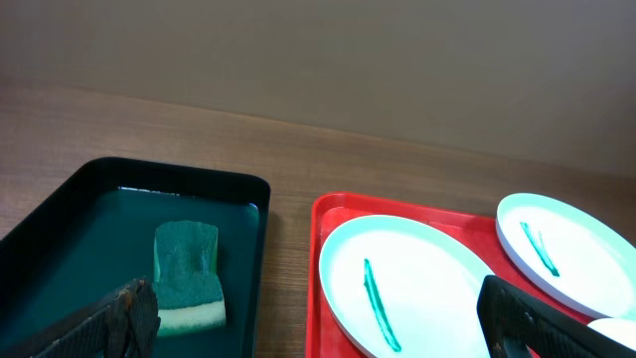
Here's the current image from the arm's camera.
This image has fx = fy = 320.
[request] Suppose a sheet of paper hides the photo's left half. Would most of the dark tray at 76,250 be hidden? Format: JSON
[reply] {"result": "yes"}
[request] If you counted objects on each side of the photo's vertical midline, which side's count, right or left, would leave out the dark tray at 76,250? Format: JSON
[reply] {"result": "right"}
